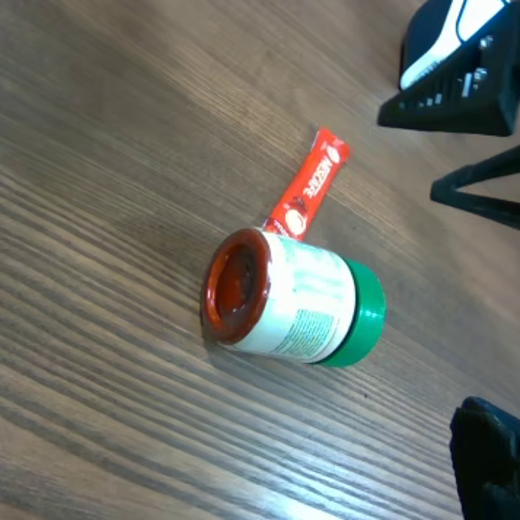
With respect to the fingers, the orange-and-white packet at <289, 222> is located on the right.
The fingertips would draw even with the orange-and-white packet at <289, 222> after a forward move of 23.0 centimeters.
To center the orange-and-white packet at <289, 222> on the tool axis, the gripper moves 5.3 centimeters right and 4.7 centimeters down.
